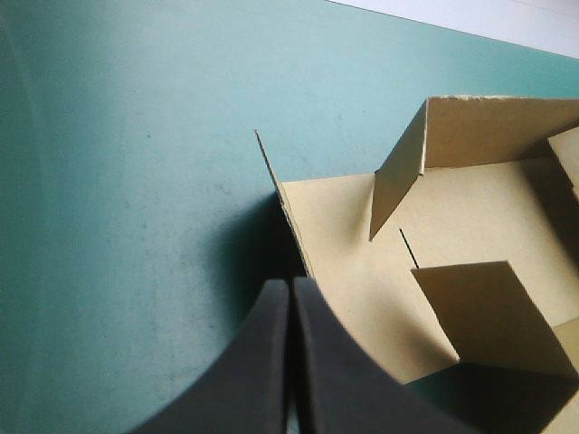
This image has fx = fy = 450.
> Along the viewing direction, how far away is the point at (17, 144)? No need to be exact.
13 inches
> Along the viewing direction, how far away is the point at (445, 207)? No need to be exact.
17 inches
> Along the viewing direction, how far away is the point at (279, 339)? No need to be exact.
3 inches
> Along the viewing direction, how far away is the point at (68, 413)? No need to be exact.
10 inches
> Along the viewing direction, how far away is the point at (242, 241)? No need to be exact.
14 inches
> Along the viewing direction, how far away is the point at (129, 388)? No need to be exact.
11 inches
